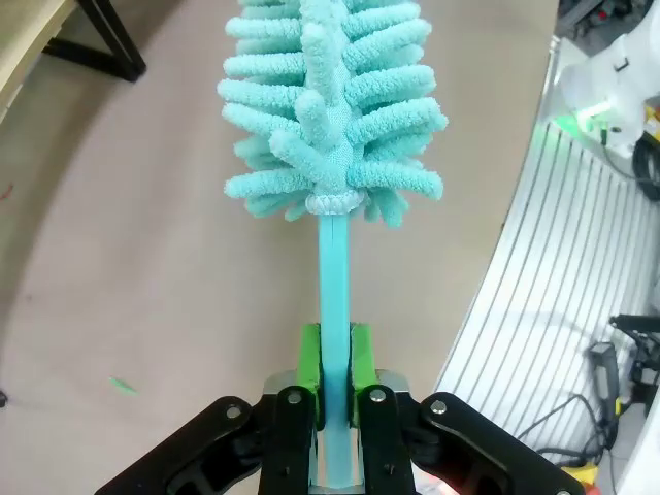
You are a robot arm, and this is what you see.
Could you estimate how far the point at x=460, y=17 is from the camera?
0.397 metres
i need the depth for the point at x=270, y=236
0.350 metres
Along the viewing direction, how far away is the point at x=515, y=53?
0.412 metres
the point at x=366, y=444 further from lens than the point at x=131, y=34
nope
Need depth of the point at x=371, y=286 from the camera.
0.370 metres
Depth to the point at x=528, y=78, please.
0.415 metres
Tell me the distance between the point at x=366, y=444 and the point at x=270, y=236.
0.281 metres
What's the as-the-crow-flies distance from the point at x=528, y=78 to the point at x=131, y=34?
0.492 metres
